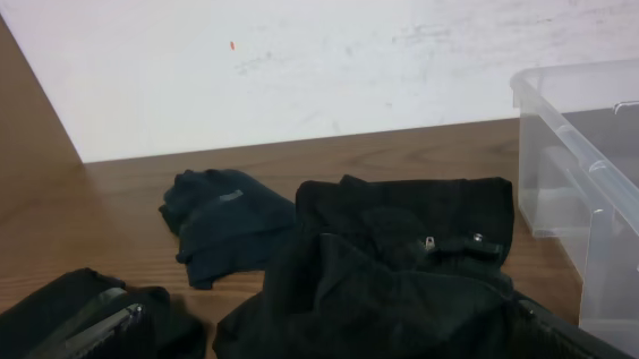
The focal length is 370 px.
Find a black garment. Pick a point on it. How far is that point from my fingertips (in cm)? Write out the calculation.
Where the fingertips would meet: pixel (318, 322), depth ≈ 9.5 cm
Black garment: pixel (230, 219), depth ≈ 39.3 cm
Forward = object depth − fingertip depth = 39.3 − 9.5 = 29.8 cm
Right of the fingertips ≈ -9.7 cm
Down from the fingertips ≈ -0.5 cm
Straight-line distance = √(forward² + right² + down²) = √(29.8² + (-9.7)² + (-0.5)²) = 31.3 cm
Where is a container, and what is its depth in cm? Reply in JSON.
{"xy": [632, 133], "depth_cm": 35.3}
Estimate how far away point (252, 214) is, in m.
0.40
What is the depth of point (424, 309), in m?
0.23
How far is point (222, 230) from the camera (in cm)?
38.1
